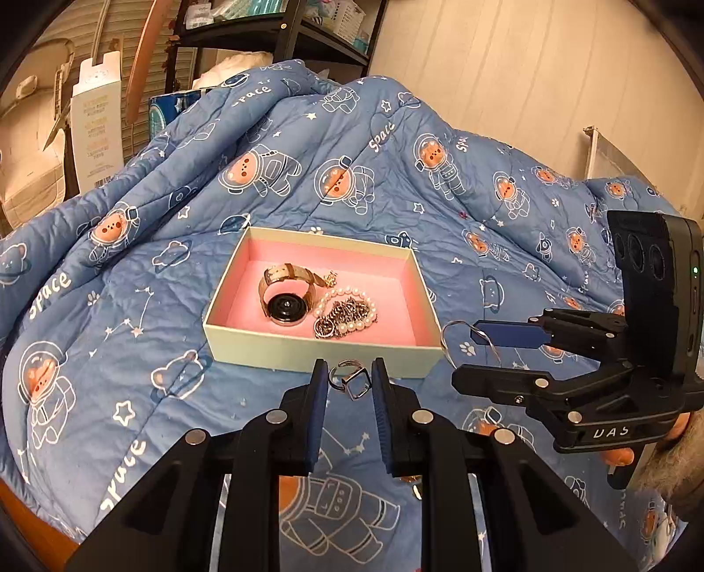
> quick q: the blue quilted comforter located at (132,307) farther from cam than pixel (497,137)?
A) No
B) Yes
A
